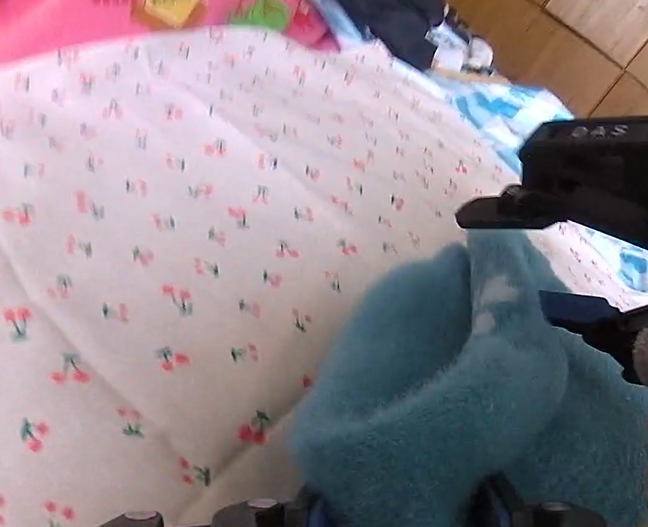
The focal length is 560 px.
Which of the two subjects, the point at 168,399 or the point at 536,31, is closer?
the point at 168,399

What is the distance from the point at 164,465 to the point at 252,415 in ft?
0.153

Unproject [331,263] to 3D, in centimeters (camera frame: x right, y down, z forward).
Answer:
(0.4, 0.0, 31.7)

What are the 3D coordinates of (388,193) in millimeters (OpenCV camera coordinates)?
(46, -52, 407)

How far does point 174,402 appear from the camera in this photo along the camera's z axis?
20.3cm

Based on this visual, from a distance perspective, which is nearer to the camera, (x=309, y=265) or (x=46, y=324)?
(x=46, y=324)

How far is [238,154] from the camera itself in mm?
363

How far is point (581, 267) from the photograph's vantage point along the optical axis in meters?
0.557

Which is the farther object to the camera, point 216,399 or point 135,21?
point 135,21

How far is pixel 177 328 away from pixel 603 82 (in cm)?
220.1

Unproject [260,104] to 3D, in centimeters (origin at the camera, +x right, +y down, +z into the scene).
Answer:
(-5.1, -12.4, 42.2)

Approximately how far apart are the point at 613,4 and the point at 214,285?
2208 millimetres

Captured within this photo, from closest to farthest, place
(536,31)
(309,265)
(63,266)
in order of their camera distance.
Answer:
(63,266), (309,265), (536,31)

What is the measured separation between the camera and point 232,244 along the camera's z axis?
0.979 feet

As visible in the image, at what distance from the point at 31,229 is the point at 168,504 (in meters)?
0.149

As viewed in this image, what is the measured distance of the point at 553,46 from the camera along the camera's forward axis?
2.005m

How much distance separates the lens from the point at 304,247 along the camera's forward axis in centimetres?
32.3

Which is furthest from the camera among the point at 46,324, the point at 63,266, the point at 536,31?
the point at 536,31

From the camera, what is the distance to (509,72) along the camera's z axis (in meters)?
2.129

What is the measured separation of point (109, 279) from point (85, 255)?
1.9 cm

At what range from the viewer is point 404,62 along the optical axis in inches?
30.11

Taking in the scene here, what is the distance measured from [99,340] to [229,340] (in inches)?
2.28

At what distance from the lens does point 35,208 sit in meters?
0.250
